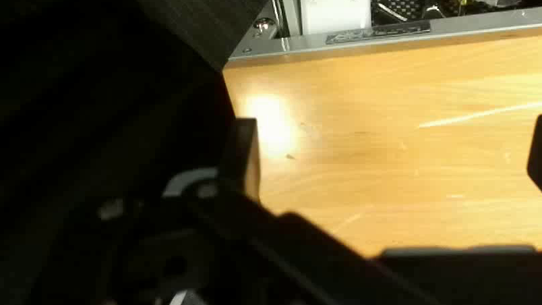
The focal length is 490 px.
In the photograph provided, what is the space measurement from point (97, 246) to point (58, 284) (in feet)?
0.04

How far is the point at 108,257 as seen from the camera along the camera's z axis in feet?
0.31

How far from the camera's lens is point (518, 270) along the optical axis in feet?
0.28

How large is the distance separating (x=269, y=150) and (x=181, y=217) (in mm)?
446

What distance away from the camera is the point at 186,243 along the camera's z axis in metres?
0.11

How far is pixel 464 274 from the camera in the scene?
0.09m

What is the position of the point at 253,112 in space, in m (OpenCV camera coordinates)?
(-0.019, -0.044, 0.542)

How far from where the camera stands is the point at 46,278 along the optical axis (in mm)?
91

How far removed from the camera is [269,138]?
553 millimetres

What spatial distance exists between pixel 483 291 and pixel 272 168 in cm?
49.0

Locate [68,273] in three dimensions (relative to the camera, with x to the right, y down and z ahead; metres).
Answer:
(-0.035, 0.021, 0.092)

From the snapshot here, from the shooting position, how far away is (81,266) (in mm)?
94

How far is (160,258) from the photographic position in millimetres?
106
